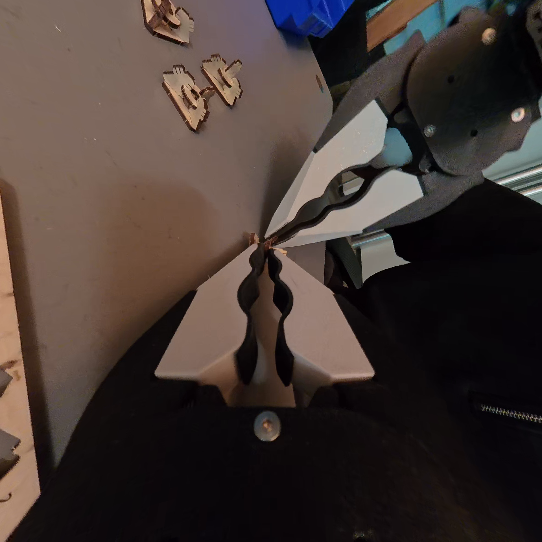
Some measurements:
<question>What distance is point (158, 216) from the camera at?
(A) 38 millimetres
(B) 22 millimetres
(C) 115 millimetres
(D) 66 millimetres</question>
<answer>C</answer>
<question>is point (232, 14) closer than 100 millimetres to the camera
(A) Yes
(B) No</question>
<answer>B</answer>
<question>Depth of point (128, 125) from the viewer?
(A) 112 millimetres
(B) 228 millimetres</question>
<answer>A</answer>
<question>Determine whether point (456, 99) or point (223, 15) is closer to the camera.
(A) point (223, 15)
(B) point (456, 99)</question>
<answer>B</answer>
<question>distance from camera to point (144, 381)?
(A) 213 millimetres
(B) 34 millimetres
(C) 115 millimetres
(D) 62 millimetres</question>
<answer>D</answer>
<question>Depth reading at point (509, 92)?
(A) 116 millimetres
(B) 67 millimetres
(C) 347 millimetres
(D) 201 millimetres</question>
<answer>A</answer>
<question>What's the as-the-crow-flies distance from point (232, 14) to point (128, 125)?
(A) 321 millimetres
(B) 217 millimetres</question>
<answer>B</answer>
